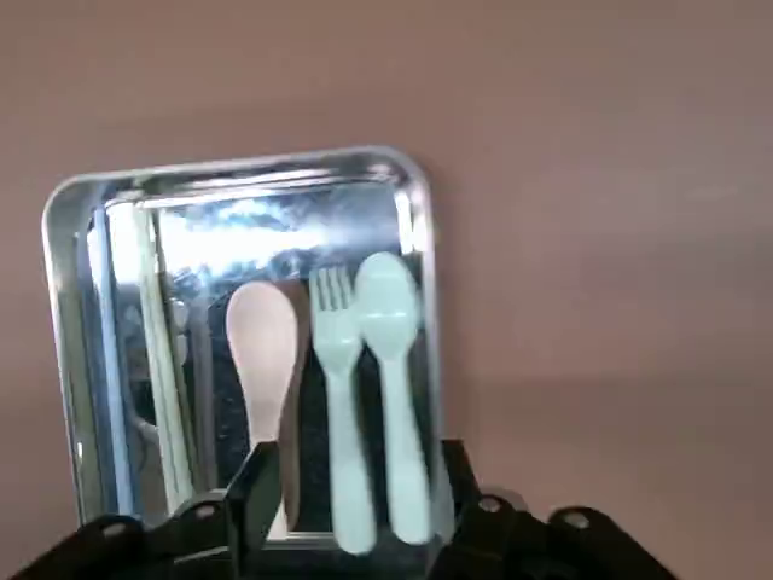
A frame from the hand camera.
How far are the pincers' tips from the fork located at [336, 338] in millimetres? Digits only.

102

From this vantage point, how far off is the spoon located at [384, 286] in millimetres? Digits only.

243

how far to strafe and how far to raise or lower to aim at the spoon located at [384, 286]
Measure in millimetres. Digits only. Use signs: + is left and up.

[-6, 47]

